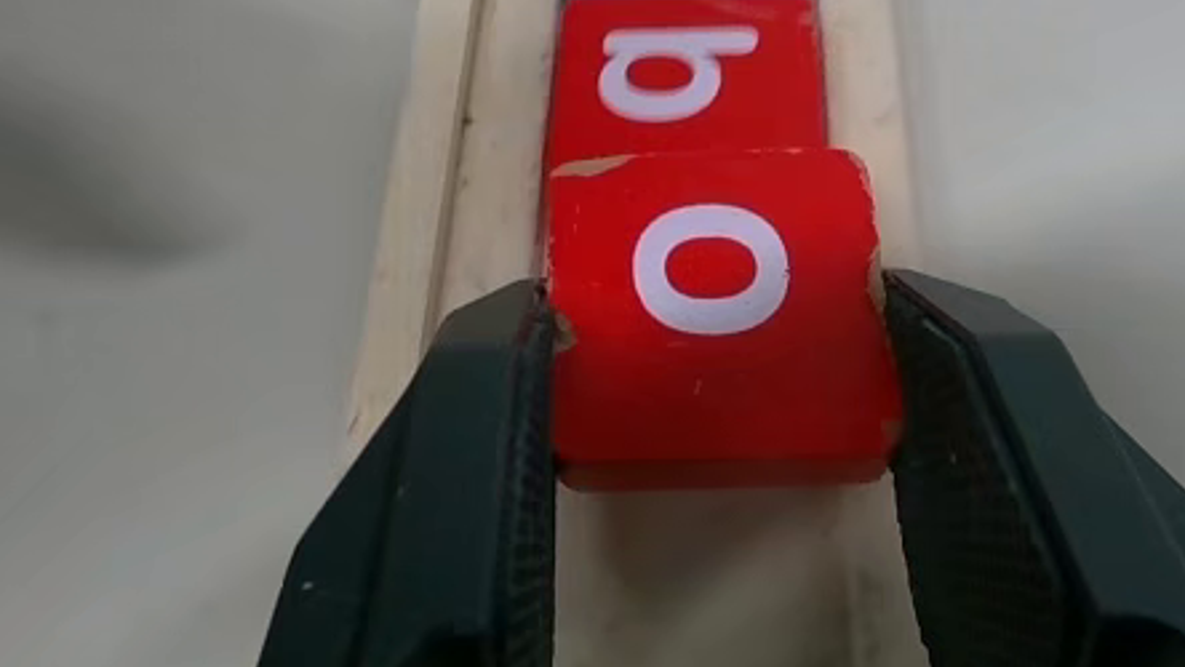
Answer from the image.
Question: Measured side to side, is the red letter block at (721, 361) larger than 4 centimeters?
Answer: No

Question: depth from camera for the red letter block at (721, 361)
Answer in a sentence.
Answer: The distance from the camera to the red letter block at (721, 361) is 9.1 centimeters.

